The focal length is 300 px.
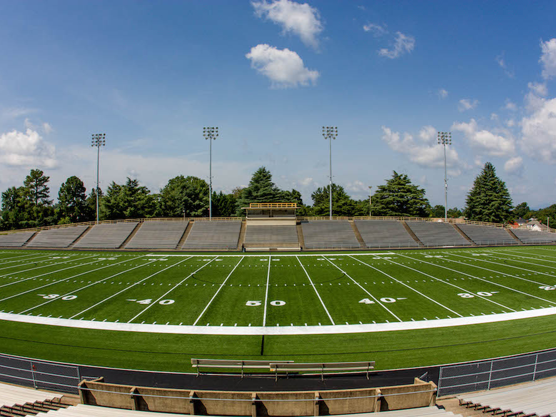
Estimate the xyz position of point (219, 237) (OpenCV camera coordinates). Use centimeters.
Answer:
(-750, 379, 3824)

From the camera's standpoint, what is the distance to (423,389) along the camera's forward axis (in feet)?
22.1

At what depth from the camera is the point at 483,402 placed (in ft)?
22.7

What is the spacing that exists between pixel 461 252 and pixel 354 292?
73.5 feet

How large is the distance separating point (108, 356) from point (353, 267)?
18517 millimetres

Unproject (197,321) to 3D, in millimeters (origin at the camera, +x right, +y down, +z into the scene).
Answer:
(-3552, 5010, 13309)

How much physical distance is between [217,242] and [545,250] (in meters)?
38.8

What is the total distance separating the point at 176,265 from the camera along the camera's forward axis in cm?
2570

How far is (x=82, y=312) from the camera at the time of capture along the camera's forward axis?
1438 cm

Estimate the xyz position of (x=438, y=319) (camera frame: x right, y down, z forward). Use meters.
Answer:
(7.16, 4.95, 13.29)

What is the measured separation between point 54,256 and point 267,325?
95.3ft

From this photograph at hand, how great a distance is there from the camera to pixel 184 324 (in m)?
13.0

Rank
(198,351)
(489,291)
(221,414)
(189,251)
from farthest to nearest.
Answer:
(189,251)
(489,291)
(198,351)
(221,414)

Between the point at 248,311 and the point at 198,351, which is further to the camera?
the point at 248,311

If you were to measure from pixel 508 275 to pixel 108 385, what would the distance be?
24993mm

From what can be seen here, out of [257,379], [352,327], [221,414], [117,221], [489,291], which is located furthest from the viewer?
[117,221]

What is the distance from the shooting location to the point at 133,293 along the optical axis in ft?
56.8

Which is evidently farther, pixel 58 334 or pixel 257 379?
pixel 58 334

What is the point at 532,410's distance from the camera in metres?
6.44

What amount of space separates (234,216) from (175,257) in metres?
42.8

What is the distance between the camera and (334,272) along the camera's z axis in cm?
2275

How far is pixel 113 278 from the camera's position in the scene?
20.8m

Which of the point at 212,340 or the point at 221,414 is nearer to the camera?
the point at 221,414
